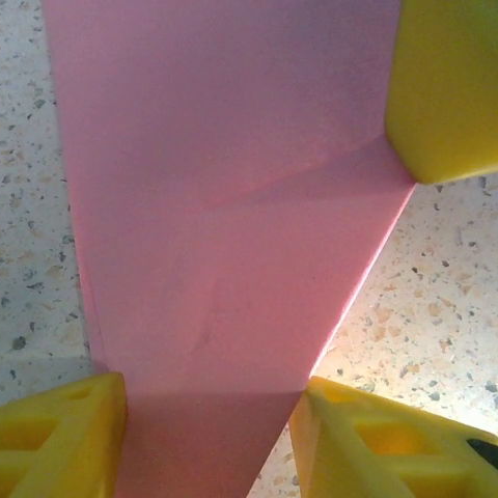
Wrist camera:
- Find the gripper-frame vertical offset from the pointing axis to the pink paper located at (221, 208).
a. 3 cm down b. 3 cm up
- b
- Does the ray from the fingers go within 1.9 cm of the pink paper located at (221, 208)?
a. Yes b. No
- b
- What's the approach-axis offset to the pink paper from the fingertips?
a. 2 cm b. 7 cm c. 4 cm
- c
